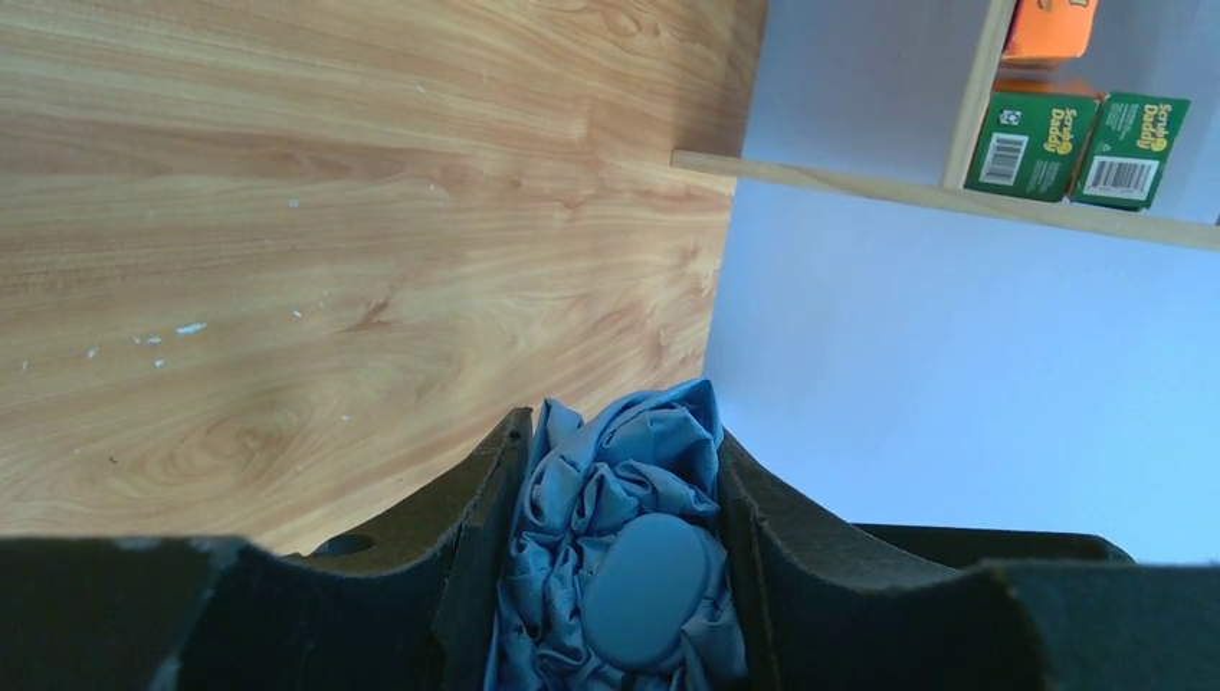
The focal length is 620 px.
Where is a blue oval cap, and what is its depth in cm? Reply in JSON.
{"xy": [645, 586], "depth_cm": 9.7}
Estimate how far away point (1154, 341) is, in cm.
59.3
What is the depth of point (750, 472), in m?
0.105
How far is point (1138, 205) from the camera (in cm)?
41.2
